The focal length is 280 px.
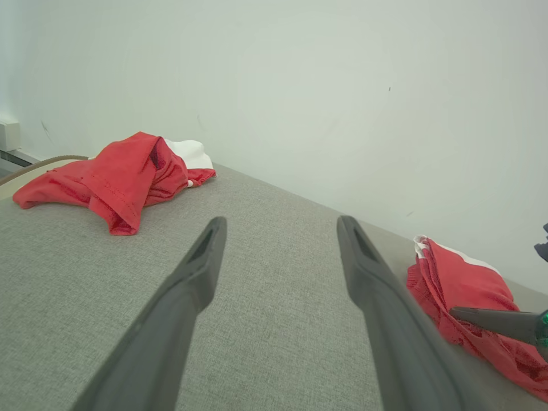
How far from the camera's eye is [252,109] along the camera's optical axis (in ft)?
2.275

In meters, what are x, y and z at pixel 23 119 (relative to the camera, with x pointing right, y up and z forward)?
(-0.758, 0.261, 0.853)

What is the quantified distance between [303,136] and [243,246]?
0.429 m

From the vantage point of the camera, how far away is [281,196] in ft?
1.696

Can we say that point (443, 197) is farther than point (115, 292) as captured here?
Yes

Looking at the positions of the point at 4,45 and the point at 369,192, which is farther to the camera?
the point at 4,45

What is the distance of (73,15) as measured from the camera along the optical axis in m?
0.707

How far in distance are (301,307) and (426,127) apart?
1.787ft

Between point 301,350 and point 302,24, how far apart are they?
2.097 ft

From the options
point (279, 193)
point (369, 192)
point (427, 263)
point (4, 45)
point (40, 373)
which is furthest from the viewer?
point (4, 45)

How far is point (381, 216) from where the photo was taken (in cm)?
71.0

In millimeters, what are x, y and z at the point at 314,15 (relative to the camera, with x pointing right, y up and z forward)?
(87, 403, 603)

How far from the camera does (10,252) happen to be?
9.96 inches

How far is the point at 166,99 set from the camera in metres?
0.732

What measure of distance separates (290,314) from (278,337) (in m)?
0.029

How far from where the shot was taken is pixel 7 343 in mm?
192

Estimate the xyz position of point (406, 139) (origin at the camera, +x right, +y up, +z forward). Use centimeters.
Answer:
(30.6, 15.1, 64.1)

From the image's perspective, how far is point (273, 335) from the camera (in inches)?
9.60

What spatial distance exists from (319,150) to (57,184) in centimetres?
52.7

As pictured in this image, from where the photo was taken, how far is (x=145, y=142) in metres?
0.329

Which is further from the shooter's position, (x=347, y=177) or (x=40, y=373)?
(x=347, y=177)

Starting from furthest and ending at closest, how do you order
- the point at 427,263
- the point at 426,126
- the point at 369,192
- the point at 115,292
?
the point at 369,192 > the point at 426,126 > the point at 427,263 > the point at 115,292

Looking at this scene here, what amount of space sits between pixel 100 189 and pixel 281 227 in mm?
222
